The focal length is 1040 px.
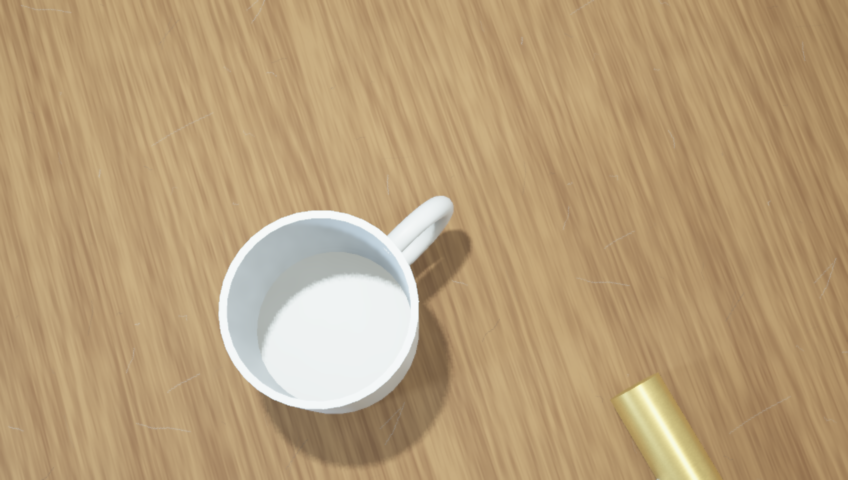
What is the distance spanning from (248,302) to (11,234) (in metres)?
0.139

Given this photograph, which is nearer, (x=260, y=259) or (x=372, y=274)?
(x=260, y=259)

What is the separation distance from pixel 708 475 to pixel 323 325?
0.196m

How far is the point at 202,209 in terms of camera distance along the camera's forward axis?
20.90 inches

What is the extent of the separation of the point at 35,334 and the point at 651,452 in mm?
306

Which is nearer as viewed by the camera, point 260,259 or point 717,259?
point 260,259

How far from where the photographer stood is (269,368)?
51.2 centimetres

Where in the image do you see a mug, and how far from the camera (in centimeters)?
(327, 306), 51.8 centimeters

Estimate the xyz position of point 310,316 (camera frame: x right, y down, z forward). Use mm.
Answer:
(-56, 38, 517)

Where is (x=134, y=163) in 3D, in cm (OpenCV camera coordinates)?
(-14.9, -3.9, 53.5)

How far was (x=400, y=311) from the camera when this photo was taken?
517 millimetres

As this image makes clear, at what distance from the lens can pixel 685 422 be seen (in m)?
0.491

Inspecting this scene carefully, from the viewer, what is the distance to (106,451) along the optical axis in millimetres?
508

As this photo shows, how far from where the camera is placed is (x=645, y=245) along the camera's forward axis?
0.528 meters

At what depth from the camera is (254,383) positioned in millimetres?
429

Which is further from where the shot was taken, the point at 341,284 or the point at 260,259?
the point at 341,284

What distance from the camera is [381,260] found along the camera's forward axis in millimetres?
500

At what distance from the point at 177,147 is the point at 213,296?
0.263 feet
